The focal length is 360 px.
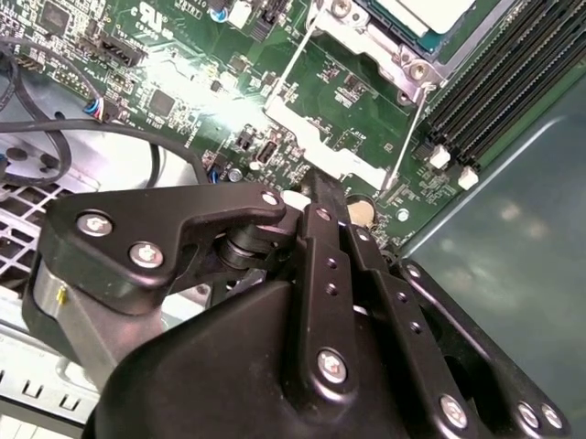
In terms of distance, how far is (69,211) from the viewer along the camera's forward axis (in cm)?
7.3

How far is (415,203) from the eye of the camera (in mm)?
212

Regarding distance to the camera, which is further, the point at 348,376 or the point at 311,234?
the point at 311,234

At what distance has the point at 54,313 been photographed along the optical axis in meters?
0.077

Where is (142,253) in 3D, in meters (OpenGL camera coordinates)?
(-0.030, -0.008, -0.073)

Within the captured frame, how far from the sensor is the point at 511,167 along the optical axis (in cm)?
18.7

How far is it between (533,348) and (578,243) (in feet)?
0.436

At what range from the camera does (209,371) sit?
61 mm

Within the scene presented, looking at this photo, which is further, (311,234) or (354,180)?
(354,180)

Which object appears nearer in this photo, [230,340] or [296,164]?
[230,340]

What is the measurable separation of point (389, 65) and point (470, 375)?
0.431ft

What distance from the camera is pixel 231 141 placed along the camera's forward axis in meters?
0.197

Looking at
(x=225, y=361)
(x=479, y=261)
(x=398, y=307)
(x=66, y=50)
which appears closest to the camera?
(x=225, y=361)

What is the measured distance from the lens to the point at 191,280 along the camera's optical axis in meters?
0.104

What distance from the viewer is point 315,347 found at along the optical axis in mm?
68

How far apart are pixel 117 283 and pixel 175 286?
3.1 cm

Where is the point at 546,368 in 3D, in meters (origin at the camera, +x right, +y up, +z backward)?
(0.213, -0.127, -0.300)

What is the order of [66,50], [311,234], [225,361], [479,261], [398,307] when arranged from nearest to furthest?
[225,361] → [398,307] → [311,234] → [66,50] → [479,261]

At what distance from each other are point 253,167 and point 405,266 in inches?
3.90

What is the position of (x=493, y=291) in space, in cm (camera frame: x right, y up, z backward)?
(13.8, -5.1, -24.7)

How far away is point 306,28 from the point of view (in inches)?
6.50

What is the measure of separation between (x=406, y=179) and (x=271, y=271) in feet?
0.385

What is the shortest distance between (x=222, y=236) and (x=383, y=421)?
6.9cm
